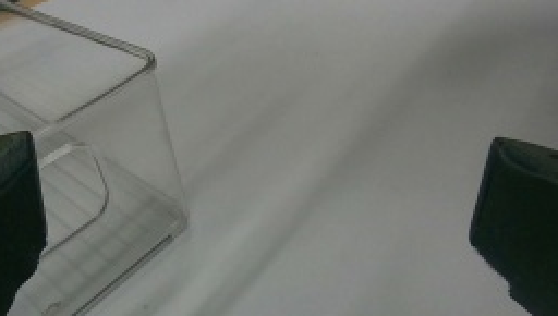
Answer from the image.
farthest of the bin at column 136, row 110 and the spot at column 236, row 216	The spot at column 236, row 216.
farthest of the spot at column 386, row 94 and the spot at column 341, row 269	The spot at column 386, row 94.
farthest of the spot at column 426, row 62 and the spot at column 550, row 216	The spot at column 426, row 62.
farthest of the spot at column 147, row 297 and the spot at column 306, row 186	The spot at column 306, row 186.
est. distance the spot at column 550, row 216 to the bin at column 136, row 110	0.119 metres.
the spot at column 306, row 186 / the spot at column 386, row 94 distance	0.086 metres.
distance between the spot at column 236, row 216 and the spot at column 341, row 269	0.051 metres.
